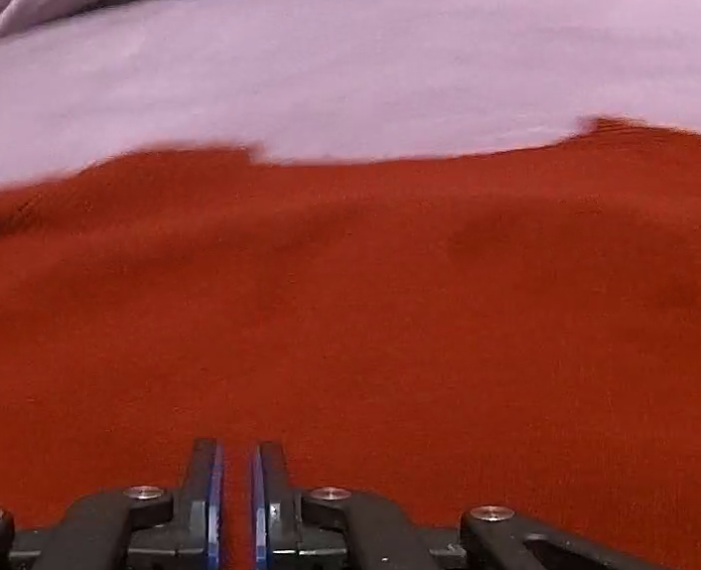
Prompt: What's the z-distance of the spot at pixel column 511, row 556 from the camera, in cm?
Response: The spot at pixel column 511, row 556 sits about 8.2 centimeters away.

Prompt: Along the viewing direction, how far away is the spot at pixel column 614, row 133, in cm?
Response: I'd say 32.1 centimeters.

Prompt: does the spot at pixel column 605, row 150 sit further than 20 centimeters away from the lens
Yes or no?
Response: yes

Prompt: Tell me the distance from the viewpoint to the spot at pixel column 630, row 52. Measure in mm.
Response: Close to 432 millimeters.

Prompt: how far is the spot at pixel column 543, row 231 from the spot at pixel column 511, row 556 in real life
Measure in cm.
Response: 15.6 centimeters

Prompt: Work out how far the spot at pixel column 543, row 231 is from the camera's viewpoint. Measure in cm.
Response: Somewhere near 22.5 centimeters.

